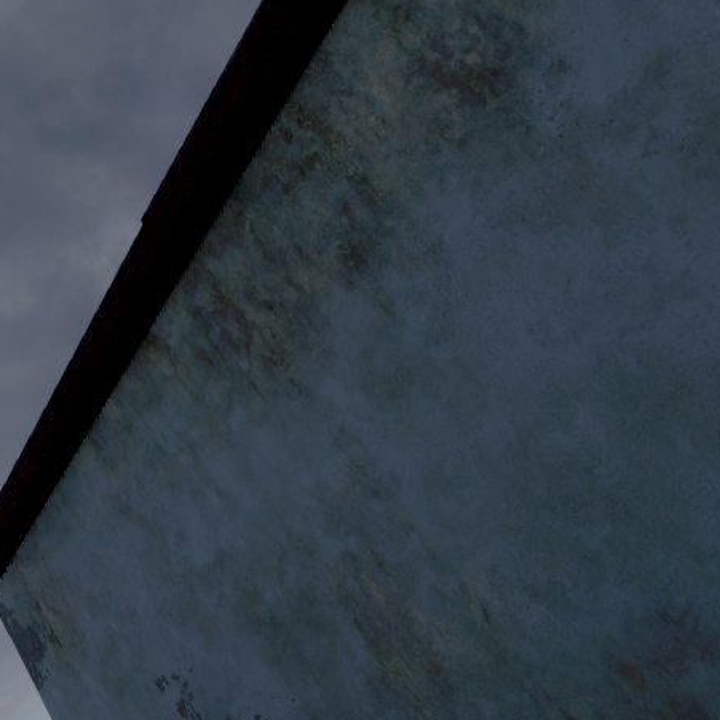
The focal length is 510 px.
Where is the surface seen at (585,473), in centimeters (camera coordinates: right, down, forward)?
(71, 36, 154)

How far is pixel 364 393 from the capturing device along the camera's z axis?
1.96m

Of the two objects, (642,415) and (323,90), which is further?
(323,90)

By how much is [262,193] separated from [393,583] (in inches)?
65.2

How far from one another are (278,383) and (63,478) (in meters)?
1.72

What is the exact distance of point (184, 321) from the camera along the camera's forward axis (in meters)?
2.47

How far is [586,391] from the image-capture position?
1536mm

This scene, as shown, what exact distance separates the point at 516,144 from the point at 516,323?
0.56 m

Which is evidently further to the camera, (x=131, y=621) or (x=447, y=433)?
(x=131, y=621)

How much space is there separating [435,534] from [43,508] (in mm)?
2572

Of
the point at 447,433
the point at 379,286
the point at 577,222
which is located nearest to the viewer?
the point at 577,222

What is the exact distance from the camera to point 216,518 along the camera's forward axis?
241 centimetres

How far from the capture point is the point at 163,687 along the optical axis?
2.67 m

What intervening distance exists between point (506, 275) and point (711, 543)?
3.30 feet

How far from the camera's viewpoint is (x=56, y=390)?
289 centimetres

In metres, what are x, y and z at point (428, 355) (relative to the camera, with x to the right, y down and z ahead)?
(0.25, -0.01, 1.82)

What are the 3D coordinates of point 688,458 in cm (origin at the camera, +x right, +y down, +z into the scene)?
(95, 29, 139)

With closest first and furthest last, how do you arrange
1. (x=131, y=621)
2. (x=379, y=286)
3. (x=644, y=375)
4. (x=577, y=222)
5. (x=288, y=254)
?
(x=644, y=375)
(x=577, y=222)
(x=379, y=286)
(x=288, y=254)
(x=131, y=621)

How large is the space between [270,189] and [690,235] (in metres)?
1.54

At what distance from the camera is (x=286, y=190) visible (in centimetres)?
213

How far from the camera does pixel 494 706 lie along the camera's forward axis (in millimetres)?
1713

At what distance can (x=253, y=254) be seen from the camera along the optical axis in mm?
2238

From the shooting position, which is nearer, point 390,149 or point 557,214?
point 557,214
